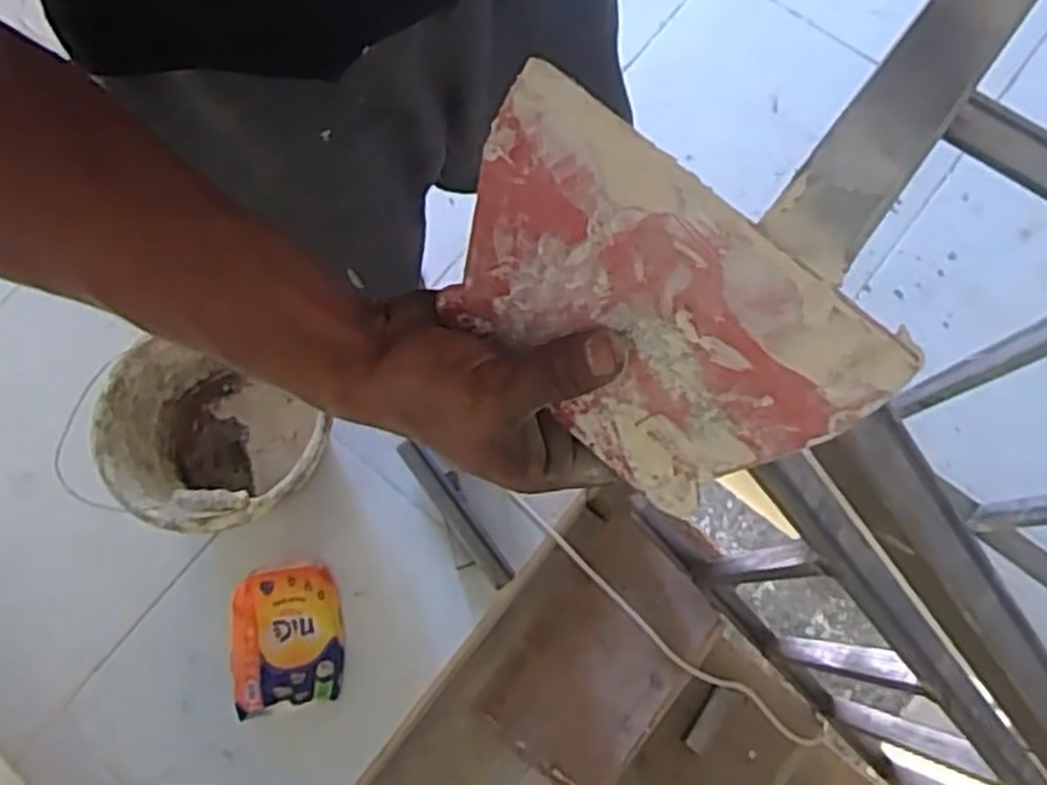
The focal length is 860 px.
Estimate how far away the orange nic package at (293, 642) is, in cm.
110.0
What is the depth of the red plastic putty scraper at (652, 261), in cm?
33.4
